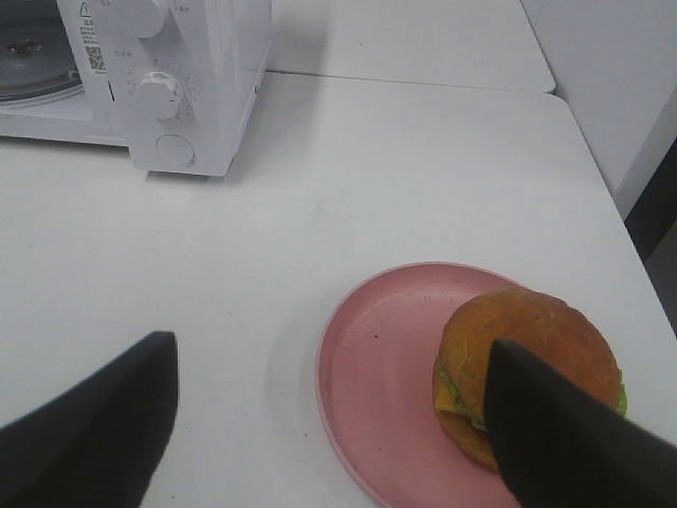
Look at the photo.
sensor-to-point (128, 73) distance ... 0.455m
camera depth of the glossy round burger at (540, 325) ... 0.290m
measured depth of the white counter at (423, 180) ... 0.556m
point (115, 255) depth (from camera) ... 0.468m
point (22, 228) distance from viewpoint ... 0.488m
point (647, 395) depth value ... 0.393m
